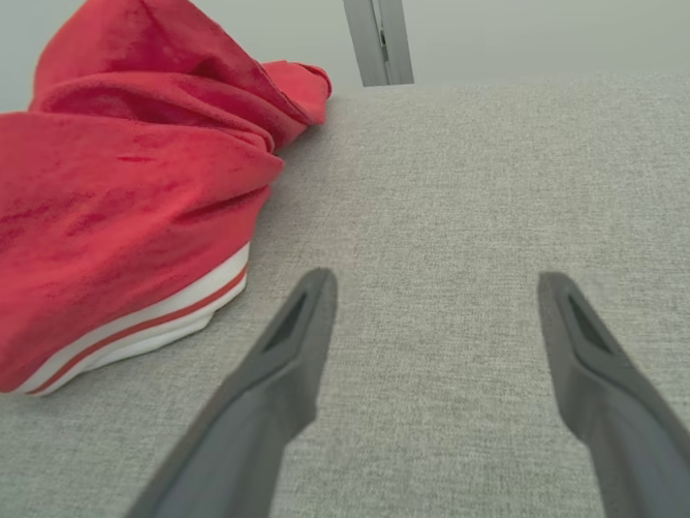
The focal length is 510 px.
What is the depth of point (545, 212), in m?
0.250
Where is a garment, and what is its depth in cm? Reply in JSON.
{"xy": [110, 181], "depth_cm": 19.9}
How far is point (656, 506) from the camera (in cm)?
6.3
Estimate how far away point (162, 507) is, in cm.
6.0
